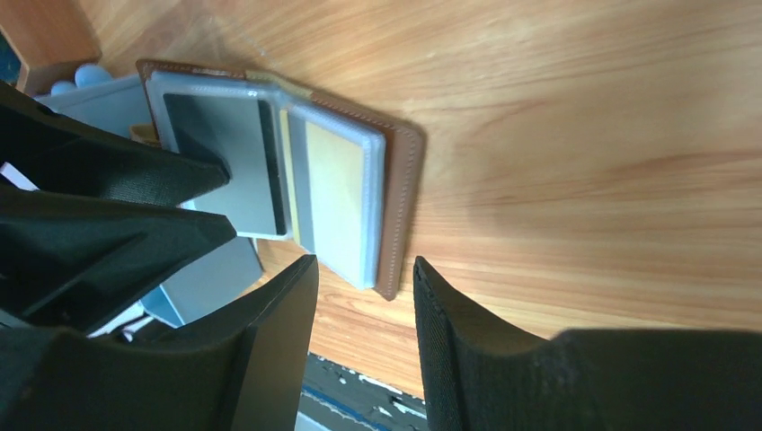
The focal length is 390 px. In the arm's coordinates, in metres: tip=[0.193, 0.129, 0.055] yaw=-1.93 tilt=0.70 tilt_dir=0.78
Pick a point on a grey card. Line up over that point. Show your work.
Grey card: pixel (225, 144)
Going straight down, the gripper lands at: (420, 215)
Error right in the image ≈ -0.103 m
Error up in the image ≈ 0.018 m
Image right, in the arm's axes = (cos(yaw), sin(yaw)) = (cos(-1.93), sin(-1.93)) = (-0.352, -0.936)
Image up, in the arm's axes = (-sin(yaw), cos(yaw)) = (0.936, -0.352)
Move = error right * image right + error up * image up = -0.103 * (-0.352, -0.936) + 0.018 * (0.936, -0.352) = (0.053, 0.090) m
Target = tip + move = (0.193, 0.129) + (0.053, 0.090) = (0.246, 0.219) m
Distance to move = sqrt(0.053^2 + 0.090^2) = 0.104 m
Lined up to begin with (within 0.02 m)? 0.104 >= 0.02, so no
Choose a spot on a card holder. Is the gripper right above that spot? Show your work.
Card holder: pixel (404, 206)
Going straight down, the gripper lands at: (420, 215)
Error right in the image ≈ -0.006 m
Error up in the image ≈ 0.004 m
Image right, in the arm's axes = (cos(yaw), sin(yaw)) = (cos(-1.93), sin(-1.93)) = (-0.352, -0.936)
Image up, in the arm's axes = (-sin(yaw), cos(yaw)) = (0.936, -0.352)
Move = error right * image right + error up * image up = -0.006 * (-0.352, -0.936) + 0.004 * (0.936, -0.352) = (0.006, 0.004) m
Target = tip + move = (0.193, 0.129) + (0.006, 0.004) = (0.199, 0.133) m
Distance to move = sqrt(0.006^2 + 0.004^2) = 0.007 m
Lined up (within 0.02 m)? 0.007 < 0.02, so yes
